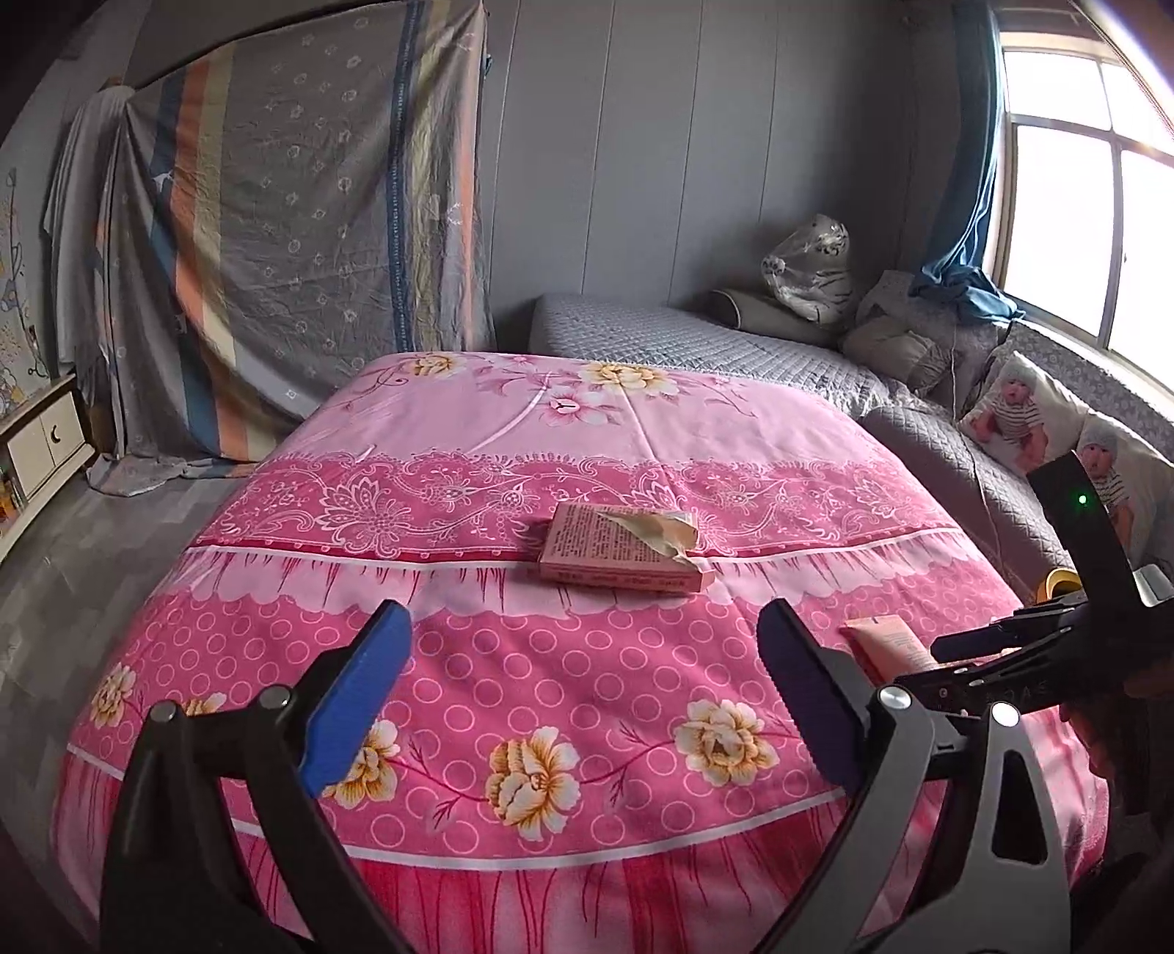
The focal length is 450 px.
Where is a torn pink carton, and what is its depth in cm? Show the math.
Location: (624, 547)
Edge pixels: (544, 539), (685, 556)
Apparent size = sqrt((685 - 544)^2 + (556 - 539)^2) = 142 px
True size ≈ 8.8 cm
Distance from the camera = focal length * true size / apparent size = 450 * 8.8 / 142 = 27.9 cm
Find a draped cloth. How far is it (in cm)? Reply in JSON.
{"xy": [294, 243], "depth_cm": 106.1}
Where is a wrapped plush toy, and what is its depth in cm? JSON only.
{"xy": [808, 268], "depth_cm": 165.4}
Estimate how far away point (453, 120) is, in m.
0.988
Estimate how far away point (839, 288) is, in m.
1.722
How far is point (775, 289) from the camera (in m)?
1.694
